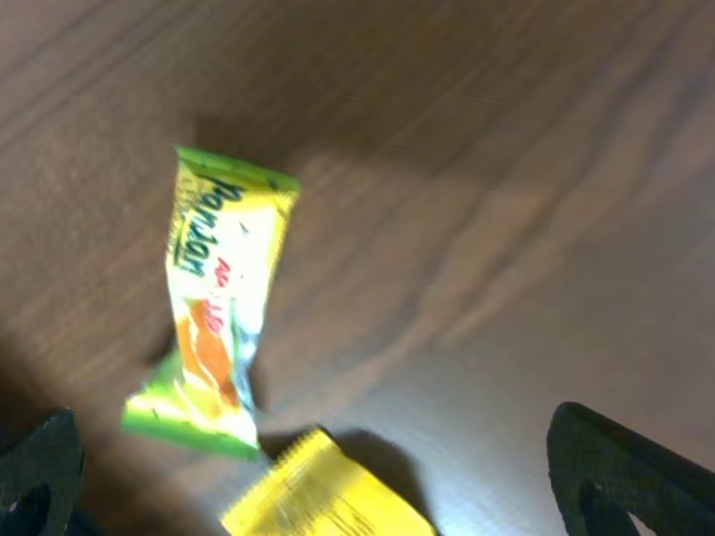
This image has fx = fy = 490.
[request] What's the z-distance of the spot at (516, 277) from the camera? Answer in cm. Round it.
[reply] 21 cm
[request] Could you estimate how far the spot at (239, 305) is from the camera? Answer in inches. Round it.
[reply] 8 in
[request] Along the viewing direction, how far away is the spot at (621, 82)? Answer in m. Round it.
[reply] 0.21 m
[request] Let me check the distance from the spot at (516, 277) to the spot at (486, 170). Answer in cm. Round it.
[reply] 5 cm
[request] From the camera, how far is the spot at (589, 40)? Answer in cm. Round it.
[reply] 21 cm
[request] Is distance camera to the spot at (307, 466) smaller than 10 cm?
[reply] no
